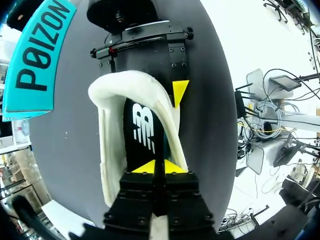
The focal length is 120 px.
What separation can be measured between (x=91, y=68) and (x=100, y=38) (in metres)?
0.08

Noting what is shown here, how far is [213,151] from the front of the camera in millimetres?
174

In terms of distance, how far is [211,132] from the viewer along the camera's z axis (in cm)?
17.3

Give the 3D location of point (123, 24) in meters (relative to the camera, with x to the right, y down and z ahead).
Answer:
(-0.044, -0.117, 0.104)

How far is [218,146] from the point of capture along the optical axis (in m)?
0.17

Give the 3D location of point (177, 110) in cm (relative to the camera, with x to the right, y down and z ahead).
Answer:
(2.3, -1.2, 15.5)

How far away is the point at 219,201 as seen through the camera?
17.7cm

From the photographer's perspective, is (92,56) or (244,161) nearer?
(92,56)

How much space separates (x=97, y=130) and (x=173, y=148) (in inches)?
6.43

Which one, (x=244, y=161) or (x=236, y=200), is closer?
(x=244, y=161)

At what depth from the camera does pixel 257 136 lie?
70.0 centimetres

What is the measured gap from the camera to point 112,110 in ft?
0.35

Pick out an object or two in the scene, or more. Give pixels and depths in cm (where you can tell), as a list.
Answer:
- shoebox wall (32,60)
- black insole (143,130): 12.0 cm

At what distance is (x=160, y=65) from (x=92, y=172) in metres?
0.25

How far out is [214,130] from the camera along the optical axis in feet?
0.56

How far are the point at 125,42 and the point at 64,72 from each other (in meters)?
0.22

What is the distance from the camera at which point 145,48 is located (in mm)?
178
